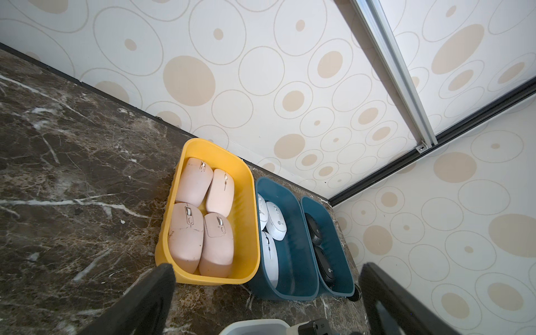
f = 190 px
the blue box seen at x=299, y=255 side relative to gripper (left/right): Right
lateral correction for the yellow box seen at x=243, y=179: Left
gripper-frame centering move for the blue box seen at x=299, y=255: 81 mm right / 294 mm down
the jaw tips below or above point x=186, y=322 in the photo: Above
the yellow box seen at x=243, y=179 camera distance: 440 mm
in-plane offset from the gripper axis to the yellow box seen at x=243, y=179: 52 mm left / 135 mm down
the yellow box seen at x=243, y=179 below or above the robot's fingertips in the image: Above
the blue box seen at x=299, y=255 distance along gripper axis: 250 mm
